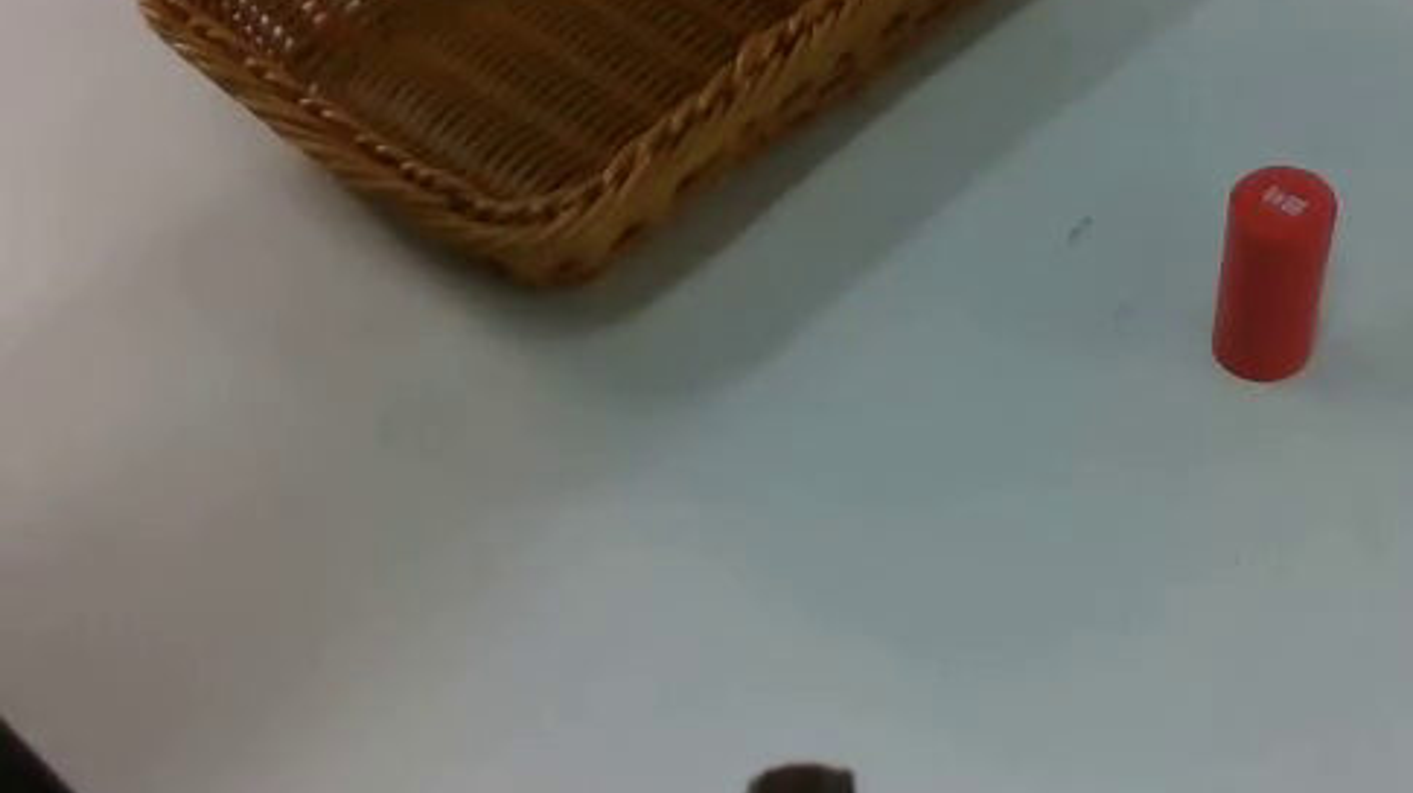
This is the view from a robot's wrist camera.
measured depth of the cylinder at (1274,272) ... 0.475 meters
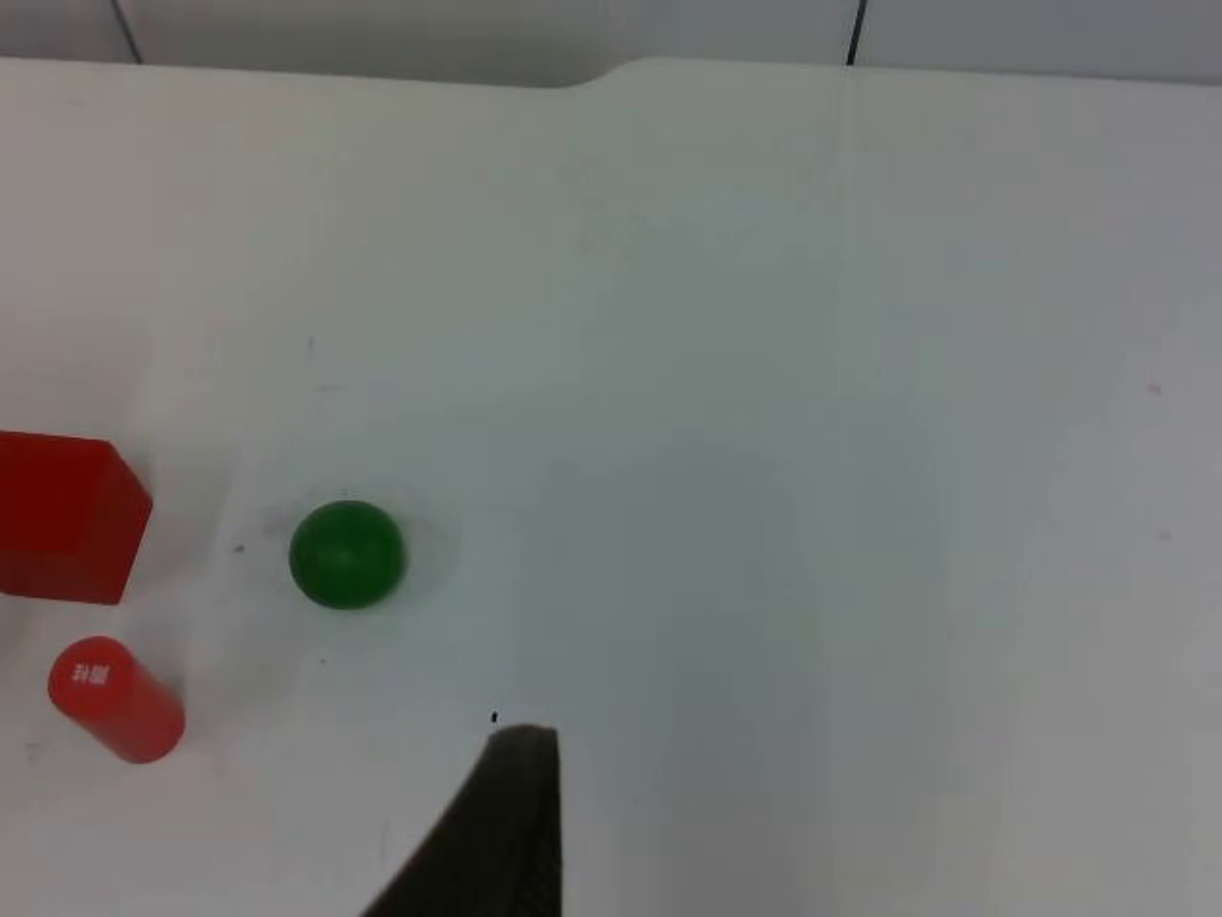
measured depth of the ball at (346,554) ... 0.446 meters
